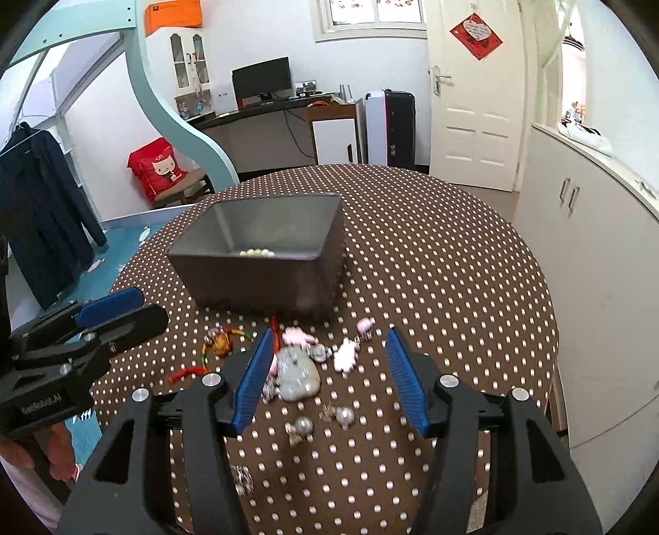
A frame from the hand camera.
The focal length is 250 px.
grey box (x, y):
(x=264, y=268)
dotted table (x, y):
(x=433, y=268)
nearest to cam (the pale stone located at (x=297, y=377)|the spot at pixel (x=533, y=270)):
The pale stone located at (x=297, y=377).
